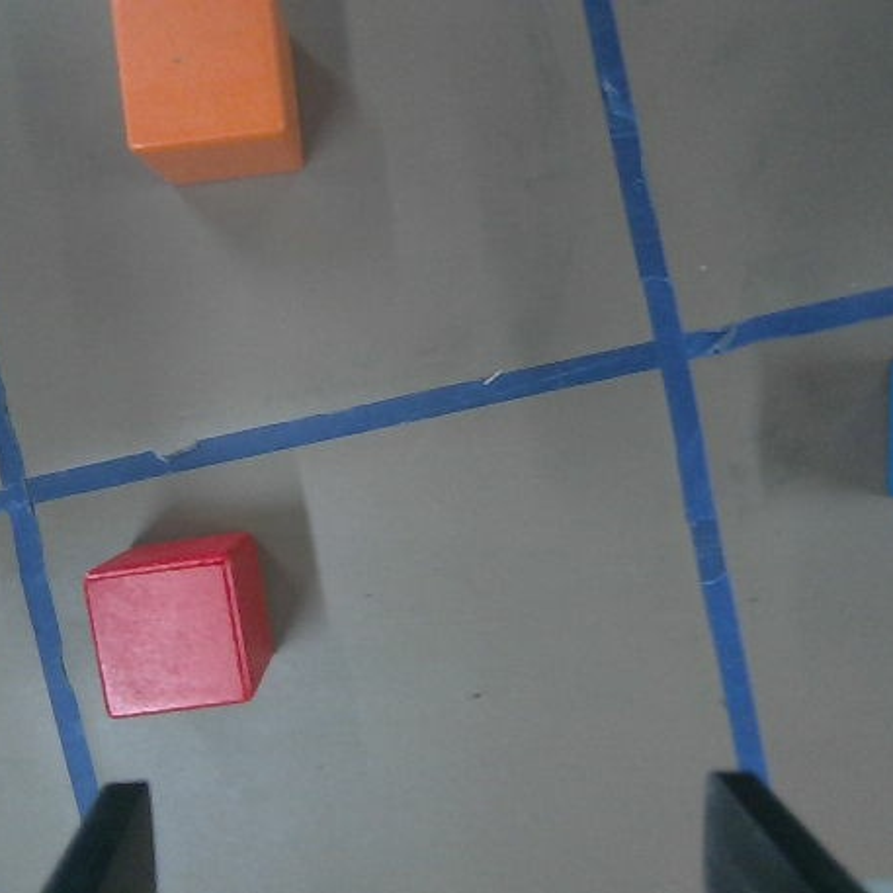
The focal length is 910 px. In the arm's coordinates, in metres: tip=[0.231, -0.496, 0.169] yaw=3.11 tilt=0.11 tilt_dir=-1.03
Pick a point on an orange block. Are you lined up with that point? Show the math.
Orange block: at (206, 69)
Spot straight below the gripper: (418, 615)
Error right in the picture ≈ -0.061 m
Error up in the picture ≈ 0.177 m
Picture right, in the arm's axes = (cos(yaw), sin(yaw)) = (cos(3.11), sin(3.11)) = (-1.000, 0.032)
Picture up, in the arm's axes = (-sin(yaw), cos(yaw)) = (-0.032, -1.000)
Move = error right * picture right + error up * picture up = -0.061 * (-1.000, 0.032) + 0.177 * (-0.032, -1.000) = (0.055, -0.179) m
Goal = tip + move = (0.231, -0.496) + (0.055, -0.179) = (0.286, -0.675) m
Distance to move = sqrt(0.055^2 + (-0.179)^2) = 0.187 m
Lined up (within 0.02 m)? 0.187 >= 0.02, so no
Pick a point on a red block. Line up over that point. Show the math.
Red block: at (180, 620)
Spot straight below the gripper: (418, 615)
Error right in the picture ≈ -0.075 m
Error up in the picture ≈ 0.009 m
Picture right, in the arm's axes = (cos(yaw), sin(yaw)) = (cos(3.11), sin(3.11)) = (-1.000, 0.032)
Picture up, in the arm's axes = (-sin(yaw), cos(yaw)) = (-0.032, -1.000)
Move = error right * picture right + error up * picture up = -0.075 * (-1.000, 0.032) + 0.009 * (-0.032, -1.000) = (0.075, -0.011) m
Goal = tip + move = (0.231, -0.496) + (0.075, -0.011) = (0.306, -0.507) m
Distance to move = sqrt(0.075^2 + (-0.011)^2) = 0.076 m
Lined up before moving (within 0.02 m)? 0.076 >= 0.02, so no
